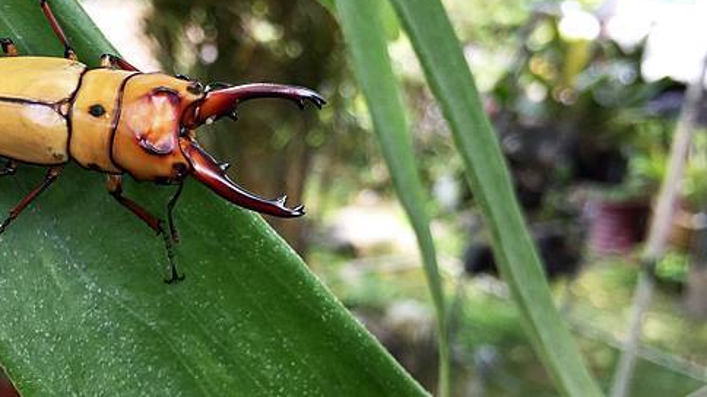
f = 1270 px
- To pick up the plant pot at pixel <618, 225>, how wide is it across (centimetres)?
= 21.0
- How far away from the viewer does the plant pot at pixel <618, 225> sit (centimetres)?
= 397.0
